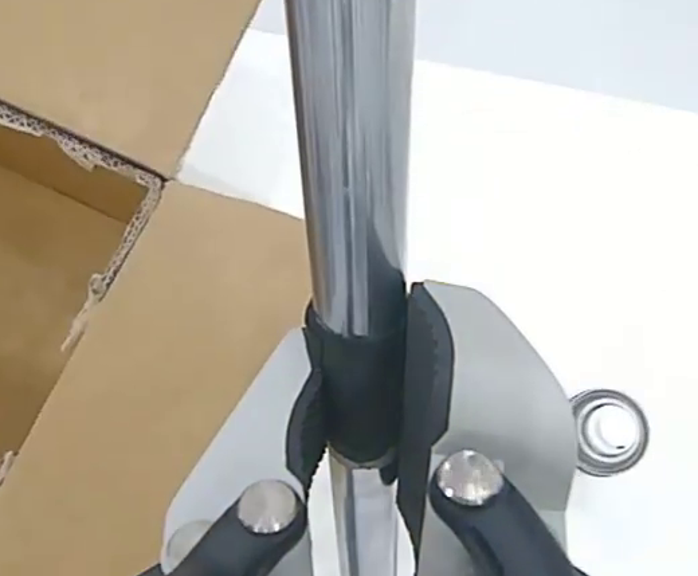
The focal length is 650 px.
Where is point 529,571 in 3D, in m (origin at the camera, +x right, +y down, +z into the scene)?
(0.021, 0.034, 0.075)

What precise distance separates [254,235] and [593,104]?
0.298 metres

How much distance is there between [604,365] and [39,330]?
15.15 inches

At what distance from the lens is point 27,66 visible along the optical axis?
0.324 metres

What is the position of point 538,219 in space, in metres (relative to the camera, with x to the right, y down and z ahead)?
(0.123, -0.040, 0.436)

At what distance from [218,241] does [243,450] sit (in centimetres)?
17.9

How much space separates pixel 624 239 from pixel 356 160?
0.365 m

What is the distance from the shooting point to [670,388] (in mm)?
396

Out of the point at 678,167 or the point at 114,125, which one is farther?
the point at 678,167

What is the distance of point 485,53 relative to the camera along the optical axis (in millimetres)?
1157

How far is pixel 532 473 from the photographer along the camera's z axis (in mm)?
94

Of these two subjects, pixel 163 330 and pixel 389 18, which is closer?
pixel 389 18

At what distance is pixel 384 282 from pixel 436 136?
1.175 ft

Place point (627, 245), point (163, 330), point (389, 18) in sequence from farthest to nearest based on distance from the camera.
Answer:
point (627, 245), point (163, 330), point (389, 18)

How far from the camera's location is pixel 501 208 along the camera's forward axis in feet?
1.447

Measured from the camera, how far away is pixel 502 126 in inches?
17.97

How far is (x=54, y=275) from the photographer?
47.5cm

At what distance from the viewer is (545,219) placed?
435 mm

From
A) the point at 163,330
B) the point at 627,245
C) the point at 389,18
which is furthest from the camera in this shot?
the point at 627,245

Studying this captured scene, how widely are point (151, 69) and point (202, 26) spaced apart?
0.102 ft

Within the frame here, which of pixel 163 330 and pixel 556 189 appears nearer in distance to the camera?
pixel 163 330

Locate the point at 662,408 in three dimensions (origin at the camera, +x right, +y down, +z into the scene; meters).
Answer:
(0.191, 0.080, 0.393)

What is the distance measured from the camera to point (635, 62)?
111.1 centimetres
